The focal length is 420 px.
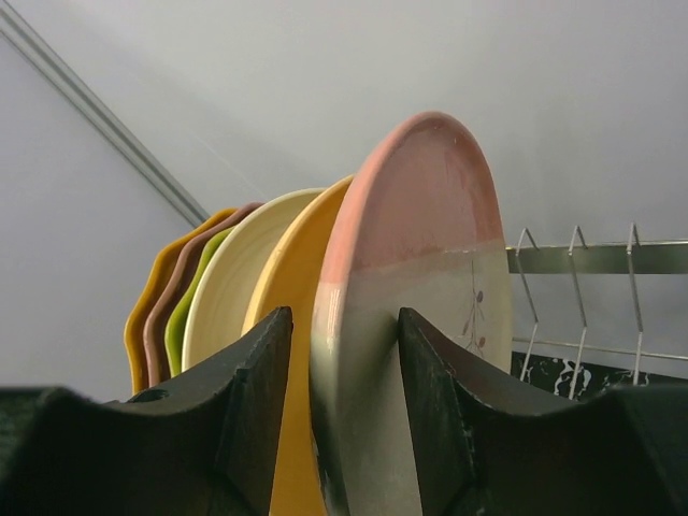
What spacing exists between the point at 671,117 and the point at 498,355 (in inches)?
8.40

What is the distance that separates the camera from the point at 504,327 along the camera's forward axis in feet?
0.829

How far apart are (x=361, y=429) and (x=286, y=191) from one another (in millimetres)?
497

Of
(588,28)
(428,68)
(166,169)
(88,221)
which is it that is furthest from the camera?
(166,169)

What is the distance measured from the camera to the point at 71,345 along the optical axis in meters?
0.656

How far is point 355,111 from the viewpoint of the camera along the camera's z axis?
16.56 inches

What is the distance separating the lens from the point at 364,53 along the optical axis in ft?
1.196

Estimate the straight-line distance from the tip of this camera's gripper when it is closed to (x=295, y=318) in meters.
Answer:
0.026

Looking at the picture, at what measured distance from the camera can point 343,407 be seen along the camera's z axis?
0.121m

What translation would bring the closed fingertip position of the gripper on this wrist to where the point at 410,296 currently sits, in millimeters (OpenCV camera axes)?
(25, -7, 12)

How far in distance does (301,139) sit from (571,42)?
0.293 meters

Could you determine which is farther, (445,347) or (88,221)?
(88,221)

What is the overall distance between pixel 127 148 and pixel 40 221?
17.2 centimetres

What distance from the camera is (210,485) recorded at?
67mm

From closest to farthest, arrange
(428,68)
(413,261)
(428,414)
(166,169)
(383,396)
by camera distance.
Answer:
(428,414)
(383,396)
(413,261)
(428,68)
(166,169)

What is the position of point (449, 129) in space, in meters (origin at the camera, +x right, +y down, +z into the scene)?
(0.047, -0.061, 0.193)

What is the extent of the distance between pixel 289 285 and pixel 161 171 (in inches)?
25.65

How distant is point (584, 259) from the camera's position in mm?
271

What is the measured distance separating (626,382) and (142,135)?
30.98 inches

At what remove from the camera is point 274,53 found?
0.411 metres

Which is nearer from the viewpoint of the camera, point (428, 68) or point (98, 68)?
point (428, 68)

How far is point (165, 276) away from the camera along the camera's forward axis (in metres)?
0.251

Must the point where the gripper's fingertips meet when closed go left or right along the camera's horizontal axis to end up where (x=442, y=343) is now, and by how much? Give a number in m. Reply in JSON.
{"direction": "right", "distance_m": 0.026}

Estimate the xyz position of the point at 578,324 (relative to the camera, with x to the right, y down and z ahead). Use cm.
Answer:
(29.0, 7.7, 52.5)

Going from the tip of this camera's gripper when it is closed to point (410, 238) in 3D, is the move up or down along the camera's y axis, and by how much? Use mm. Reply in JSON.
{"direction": "up", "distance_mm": 29}

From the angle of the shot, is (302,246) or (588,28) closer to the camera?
(302,246)

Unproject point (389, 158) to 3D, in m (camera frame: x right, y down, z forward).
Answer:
(0.015, -0.037, 0.150)
